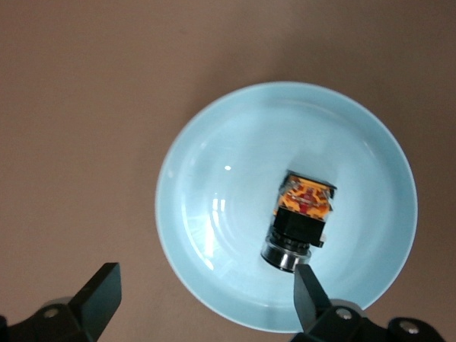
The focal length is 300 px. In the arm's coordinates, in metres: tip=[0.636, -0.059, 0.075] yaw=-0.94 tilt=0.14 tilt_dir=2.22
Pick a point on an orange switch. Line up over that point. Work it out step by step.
Orange switch: at (303, 211)
Going straight down, the gripper lands at: (225, 239)
Error right in the image ~ 0.057 m
Error up in the image ~ 0.028 m
Image right, in the arm's axes = (cos(yaw), sin(yaw)) = (cos(-0.94), sin(-0.94)) = (0.590, -0.808)
Image up, in the arm's axes = (-sin(yaw), cos(yaw)) = (0.808, 0.590)
Move = error right * image right + error up * image up = 0.057 * (0.590, -0.808) + 0.028 * (0.808, 0.590) = (0.056, -0.030) m
Goal = tip + move = (0.636, -0.059) + (0.056, -0.030) = (0.692, -0.089) m
Distance to move = sqrt(0.056**2 + (-0.030)**2) = 0.064 m
Lined up before moving (within 0.02 m)? 0.064 >= 0.02, so no
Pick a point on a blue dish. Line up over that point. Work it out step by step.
Blue dish: at (209, 204)
Going straight down, the gripper lands at: (225, 239)
Error right in the image ~ -0.012 m
Error up in the image ~ 0.027 m
Image right, in the arm's axes = (cos(yaw), sin(yaw)) = (cos(-0.94), sin(-0.94)) = (0.590, -0.808)
Image up, in the arm's axes = (-sin(yaw), cos(yaw)) = (0.808, 0.590)
Move = error right * image right + error up * image up = -0.012 * (0.590, -0.808) + 0.027 * (0.808, 0.590) = (0.015, 0.026) m
Goal = tip + move = (0.636, -0.059) + (0.015, 0.026) = (0.651, -0.033) m
Distance to move = sqrt(0.015**2 + 0.026**2) = 0.030 m
Lined up before moving (within 0.02 m)? 0.030 >= 0.02, so no
